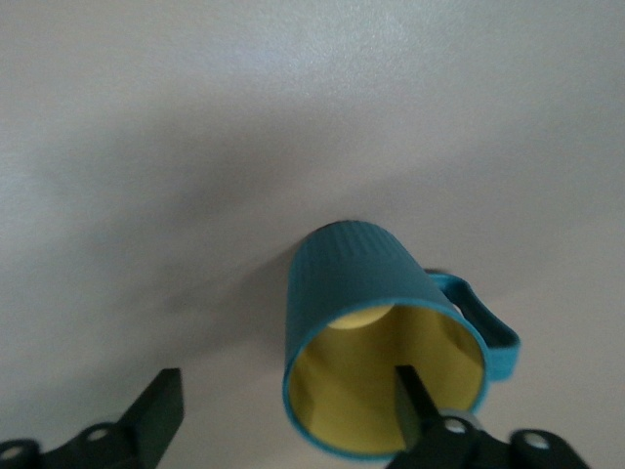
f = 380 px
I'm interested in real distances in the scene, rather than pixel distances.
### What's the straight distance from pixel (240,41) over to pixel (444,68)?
10.6 centimetres

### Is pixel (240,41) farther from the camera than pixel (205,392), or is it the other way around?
Pixel (205,392)

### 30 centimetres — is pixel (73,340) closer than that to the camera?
Yes

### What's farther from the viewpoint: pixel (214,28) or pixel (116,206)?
Pixel (116,206)

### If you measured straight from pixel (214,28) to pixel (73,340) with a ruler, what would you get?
20.4 centimetres

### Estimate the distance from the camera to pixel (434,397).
18.1 centimetres

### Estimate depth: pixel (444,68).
19.7 centimetres

